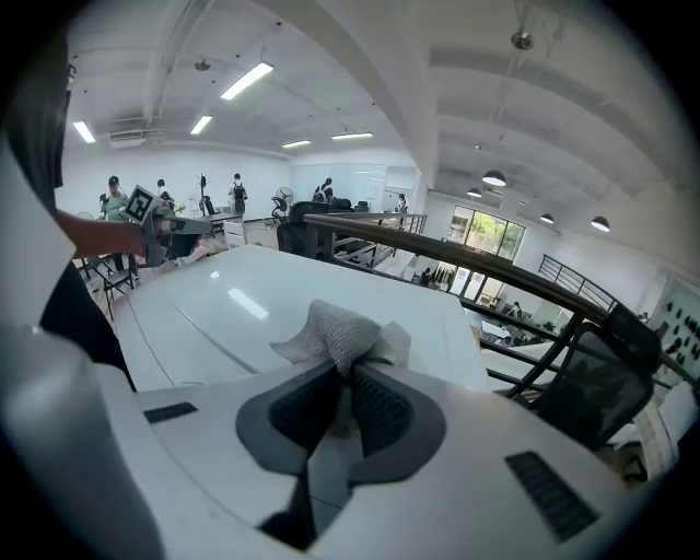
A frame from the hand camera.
Operator: which is nearer, point x=347, y=214 or point x=479, y=207
Format: JSON
Robot: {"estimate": "point x=347, y=214"}
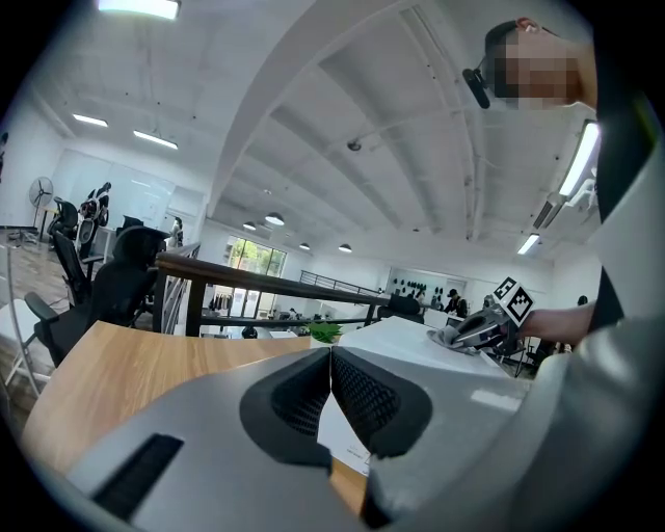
Operator: which is nearer, point x=272, y=354 or point x=298, y=244
Format: JSON
Robot: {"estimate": "point x=272, y=354"}
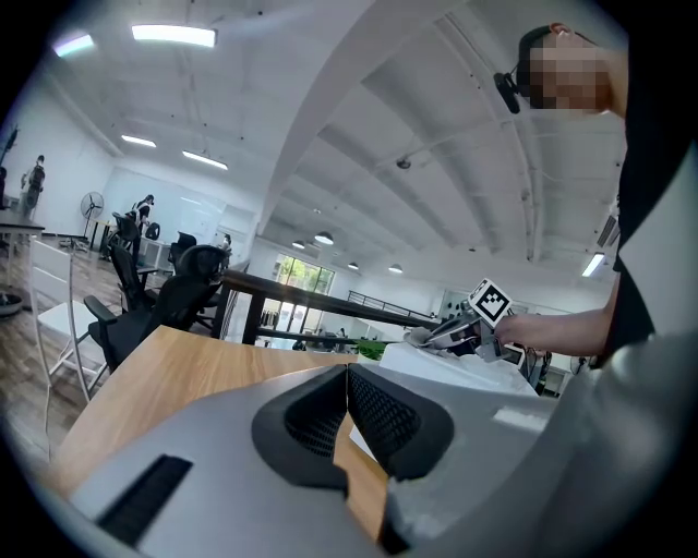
Operator: which is nearer, point x=314, y=227 or point x=300, y=182
Format: JSON
Robot: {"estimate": "point x=300, y=182"}
